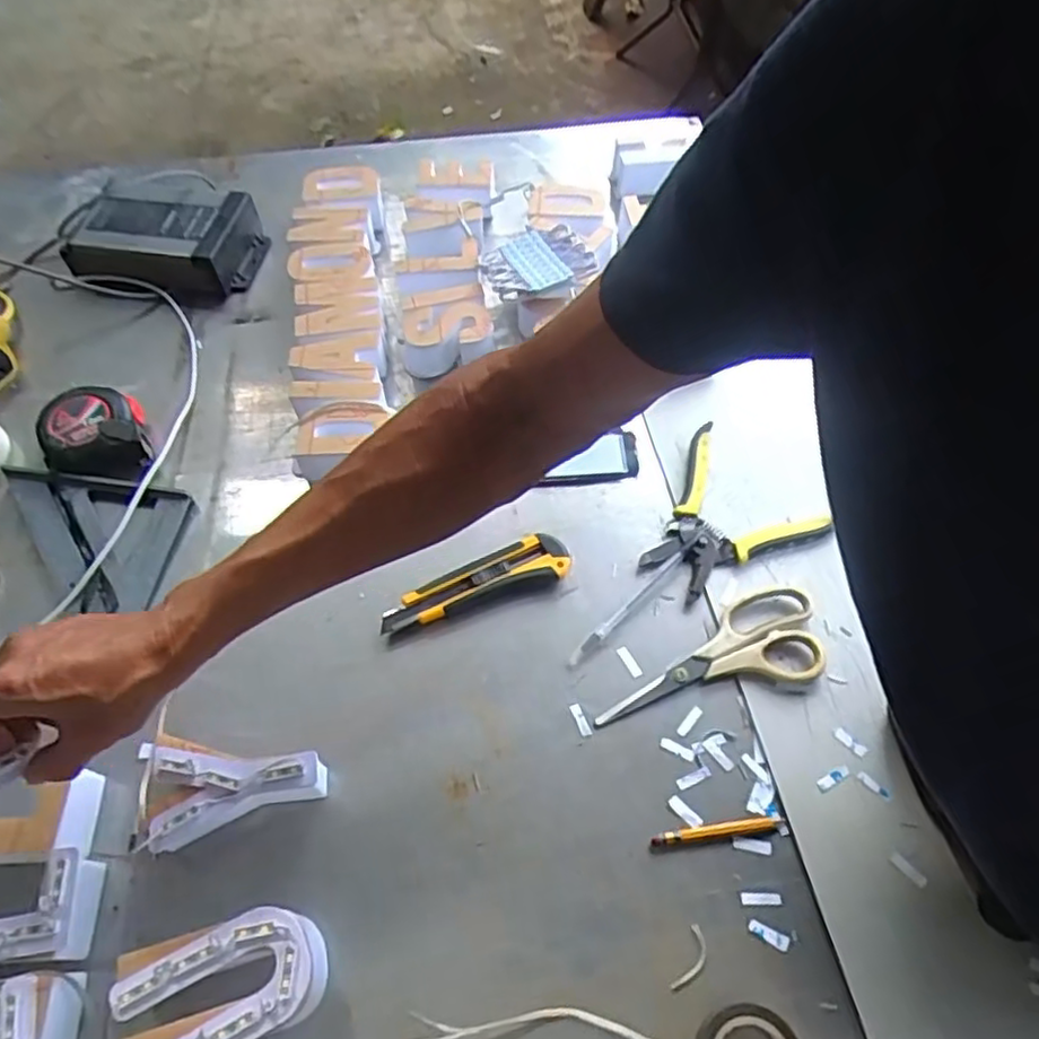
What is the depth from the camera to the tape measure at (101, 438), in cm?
67.7
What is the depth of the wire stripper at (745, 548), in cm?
63.4
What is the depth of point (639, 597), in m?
0.588
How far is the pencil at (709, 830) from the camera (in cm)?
51.0
